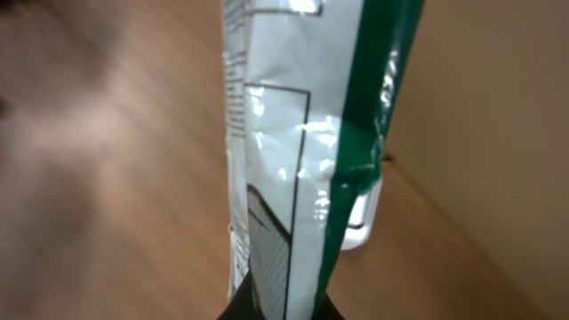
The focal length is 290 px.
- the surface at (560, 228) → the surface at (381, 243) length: 0.236 m.
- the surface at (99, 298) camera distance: 0.329 m.
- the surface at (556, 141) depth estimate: 0.325 m.
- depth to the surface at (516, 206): 0.415 m.
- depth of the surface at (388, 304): 0.445 m.
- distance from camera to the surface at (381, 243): 0.477 m.
